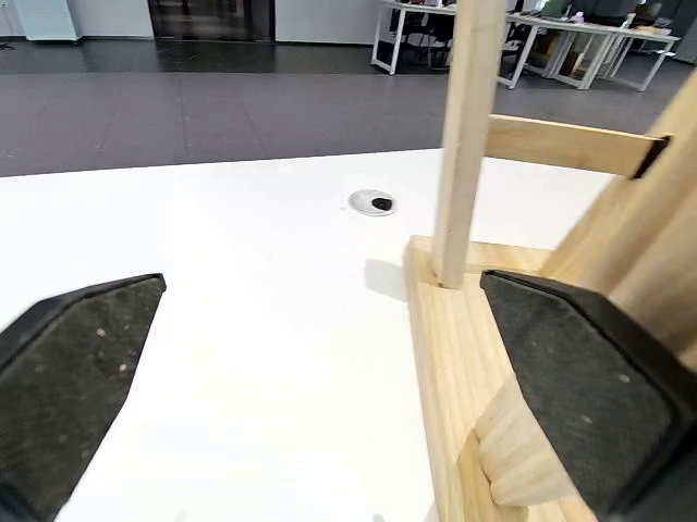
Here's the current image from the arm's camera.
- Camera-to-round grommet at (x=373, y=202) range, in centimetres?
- 41.4 cm
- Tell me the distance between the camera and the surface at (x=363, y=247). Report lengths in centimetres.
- 34.0 cm
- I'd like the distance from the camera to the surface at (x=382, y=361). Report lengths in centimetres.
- 23.6 cm
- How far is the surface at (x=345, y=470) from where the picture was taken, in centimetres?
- 18.1 cm
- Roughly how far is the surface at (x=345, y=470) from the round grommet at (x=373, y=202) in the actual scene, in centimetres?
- 30.7 cm
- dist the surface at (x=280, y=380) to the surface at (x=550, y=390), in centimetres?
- 17.6 cm
